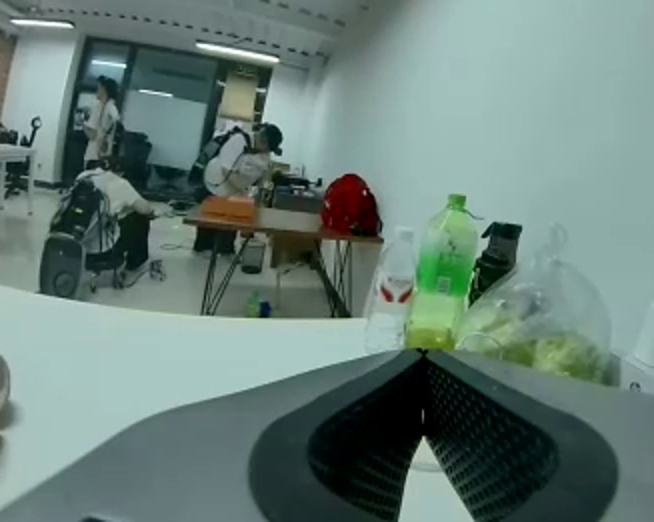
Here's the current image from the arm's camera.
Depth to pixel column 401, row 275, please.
~48 cm

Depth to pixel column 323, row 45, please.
~358 cm

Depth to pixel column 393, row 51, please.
~167 cm

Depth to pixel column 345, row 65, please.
~291 cm

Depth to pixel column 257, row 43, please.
~384 cm

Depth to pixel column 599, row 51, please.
~42 cm

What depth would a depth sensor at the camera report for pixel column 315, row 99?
~417 cm

